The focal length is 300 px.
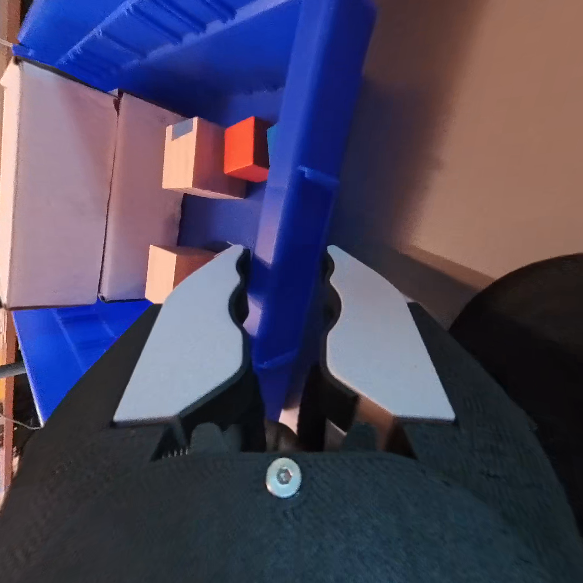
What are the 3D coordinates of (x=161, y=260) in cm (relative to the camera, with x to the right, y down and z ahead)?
(-8.5, -2.1, 19.3)

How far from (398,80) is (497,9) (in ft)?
0.12

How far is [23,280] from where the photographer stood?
0.19m

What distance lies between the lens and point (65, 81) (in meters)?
0.17

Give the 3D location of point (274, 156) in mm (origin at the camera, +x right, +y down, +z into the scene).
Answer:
(-7, -51, 109)

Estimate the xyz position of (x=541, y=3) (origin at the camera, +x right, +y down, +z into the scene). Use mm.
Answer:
(82, -95, 93)

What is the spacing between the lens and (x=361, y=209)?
14.1cm

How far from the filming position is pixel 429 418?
0.06 meters

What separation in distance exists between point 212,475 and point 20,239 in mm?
214

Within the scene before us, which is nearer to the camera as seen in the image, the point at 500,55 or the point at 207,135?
the point at 500,55

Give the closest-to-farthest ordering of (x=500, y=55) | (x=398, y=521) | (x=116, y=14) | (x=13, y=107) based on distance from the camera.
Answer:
(x=398, y=521) < (x=500, y=55) < (x=116, y=14) < (x=13, y=107)

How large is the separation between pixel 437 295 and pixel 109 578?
12.0cm

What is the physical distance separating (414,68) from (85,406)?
0.16m

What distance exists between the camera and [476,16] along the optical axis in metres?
0.10

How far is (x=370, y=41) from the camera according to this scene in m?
0.13

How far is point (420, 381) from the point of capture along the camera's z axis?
0.07 metres

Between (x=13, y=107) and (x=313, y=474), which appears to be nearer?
(x=313, y=474)

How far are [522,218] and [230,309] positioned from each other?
102mm

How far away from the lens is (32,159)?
0.572ft

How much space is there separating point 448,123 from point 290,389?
0.15 meters

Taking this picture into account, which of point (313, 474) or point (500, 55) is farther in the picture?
point (500, 55)

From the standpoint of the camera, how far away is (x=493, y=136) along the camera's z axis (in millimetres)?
104

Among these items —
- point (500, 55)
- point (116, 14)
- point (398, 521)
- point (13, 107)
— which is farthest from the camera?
point (13, 107)
